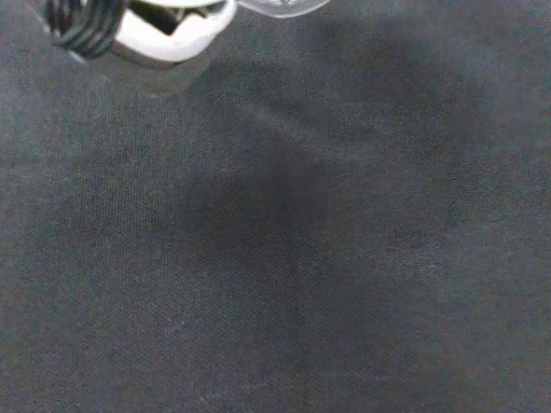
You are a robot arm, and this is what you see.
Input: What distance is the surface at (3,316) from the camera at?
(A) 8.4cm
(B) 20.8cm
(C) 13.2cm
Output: (C) 13.2cm
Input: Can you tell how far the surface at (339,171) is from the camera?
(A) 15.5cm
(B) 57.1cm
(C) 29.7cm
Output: (A) 15.5cm
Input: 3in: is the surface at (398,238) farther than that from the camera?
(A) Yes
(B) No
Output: (A) Yes
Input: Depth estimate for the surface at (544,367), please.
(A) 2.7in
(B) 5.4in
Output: (B) 5.4in
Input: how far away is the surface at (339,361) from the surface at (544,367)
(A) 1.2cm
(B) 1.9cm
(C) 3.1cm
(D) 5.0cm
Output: (D) 5.0cm
